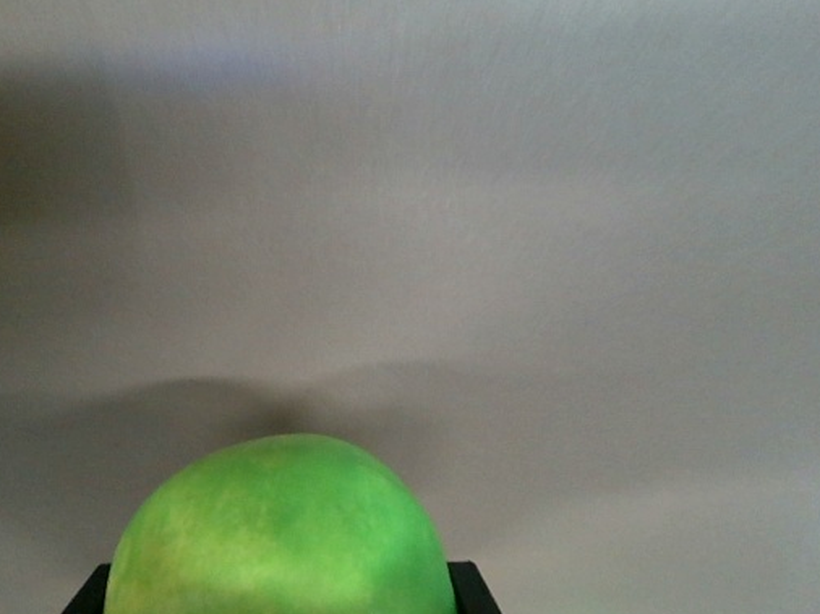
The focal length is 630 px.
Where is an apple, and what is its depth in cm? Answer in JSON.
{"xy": [281, 601], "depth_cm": 10.9}
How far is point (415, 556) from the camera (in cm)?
12.4
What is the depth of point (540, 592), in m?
0.241
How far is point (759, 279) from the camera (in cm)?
18.2
